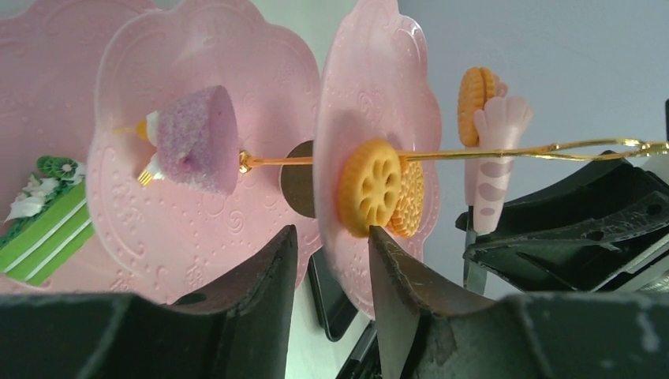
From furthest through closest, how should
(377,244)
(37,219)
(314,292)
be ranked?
(314,292) > (37,219) > (377,244)

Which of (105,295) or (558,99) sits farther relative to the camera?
(558,99)

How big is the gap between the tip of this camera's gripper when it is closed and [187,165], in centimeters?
7.4

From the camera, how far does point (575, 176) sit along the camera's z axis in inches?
10.17

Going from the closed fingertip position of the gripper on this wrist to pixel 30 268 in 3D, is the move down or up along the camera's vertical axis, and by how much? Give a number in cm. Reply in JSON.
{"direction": "down", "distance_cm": 2.6}

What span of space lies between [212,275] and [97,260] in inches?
3.99

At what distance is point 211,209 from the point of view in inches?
8.07

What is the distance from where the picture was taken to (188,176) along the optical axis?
0.161m

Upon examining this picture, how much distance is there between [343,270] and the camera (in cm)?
13.3

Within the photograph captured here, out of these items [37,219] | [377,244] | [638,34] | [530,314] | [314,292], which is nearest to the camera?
[530,314]

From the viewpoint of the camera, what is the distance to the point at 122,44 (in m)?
0.148

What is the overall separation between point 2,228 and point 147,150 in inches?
4.13

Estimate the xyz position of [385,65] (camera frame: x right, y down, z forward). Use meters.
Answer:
(0.023, -0.059, 0.158)

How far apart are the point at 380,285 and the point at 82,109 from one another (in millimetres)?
239

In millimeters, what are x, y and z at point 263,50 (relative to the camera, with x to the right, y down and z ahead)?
(-50, -96, 231)

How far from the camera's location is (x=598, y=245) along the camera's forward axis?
218 mm

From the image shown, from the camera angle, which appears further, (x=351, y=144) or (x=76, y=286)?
(x=76, y=286)

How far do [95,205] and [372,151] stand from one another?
0.120 meters

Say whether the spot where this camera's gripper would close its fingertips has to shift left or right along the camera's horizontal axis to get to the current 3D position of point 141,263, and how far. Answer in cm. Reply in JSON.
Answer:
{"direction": "left", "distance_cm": 9.1}

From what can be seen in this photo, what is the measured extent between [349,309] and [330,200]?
51.4cm

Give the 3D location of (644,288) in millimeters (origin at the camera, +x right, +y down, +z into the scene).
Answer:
(200, 63, 218)

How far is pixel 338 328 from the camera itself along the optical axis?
546 mm

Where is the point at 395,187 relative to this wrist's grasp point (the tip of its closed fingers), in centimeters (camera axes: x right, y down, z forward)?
(2.9, -1.9, 0.7)

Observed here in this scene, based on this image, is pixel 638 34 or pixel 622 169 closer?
pixel 622 169

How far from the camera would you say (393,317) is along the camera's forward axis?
0.085m

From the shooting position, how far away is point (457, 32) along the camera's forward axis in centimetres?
73.5

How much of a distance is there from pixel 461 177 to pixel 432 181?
0.671 m
